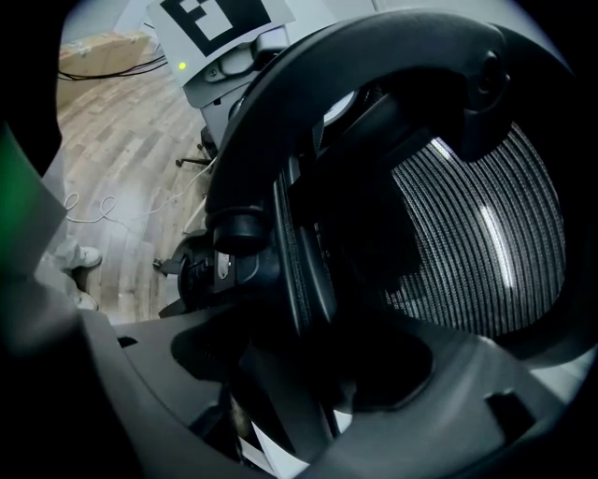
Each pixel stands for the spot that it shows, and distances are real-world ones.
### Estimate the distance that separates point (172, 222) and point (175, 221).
Around 2.3 cm, point to point.

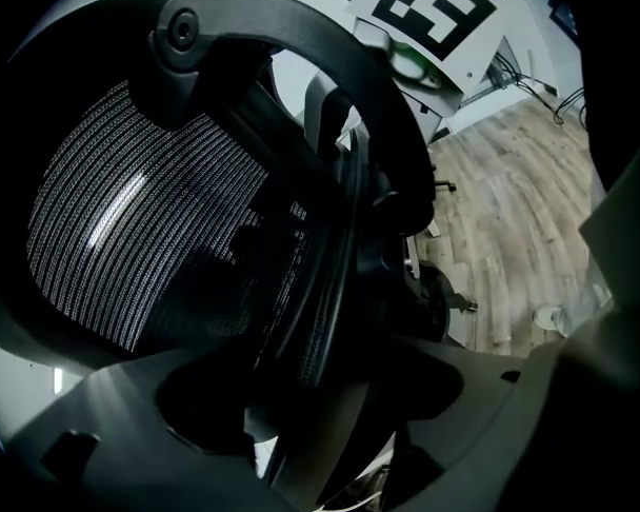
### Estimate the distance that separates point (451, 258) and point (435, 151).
Around 132.1 cm, point to point.

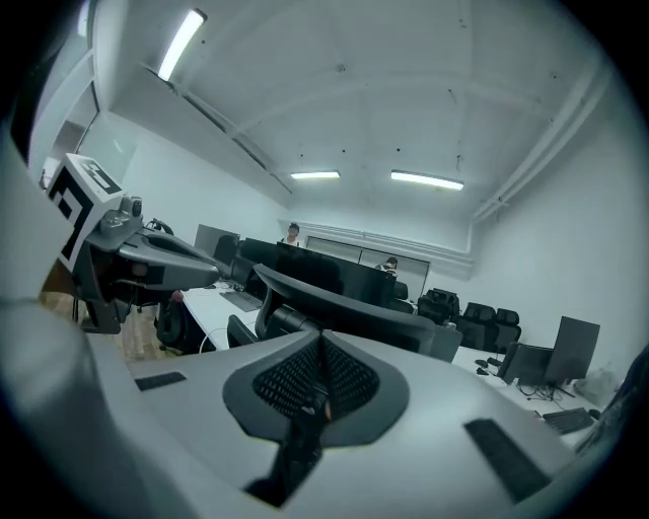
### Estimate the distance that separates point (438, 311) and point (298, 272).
Around 258.6 cm, point to point.

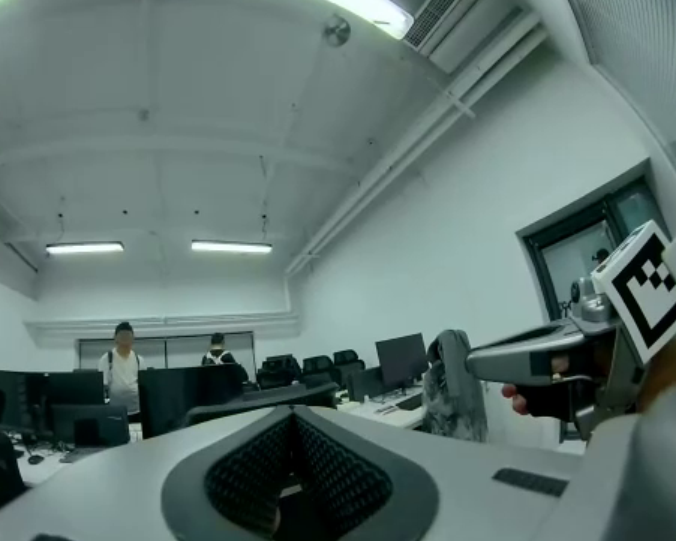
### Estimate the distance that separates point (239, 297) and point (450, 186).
Around 392.4 cm, point to point.

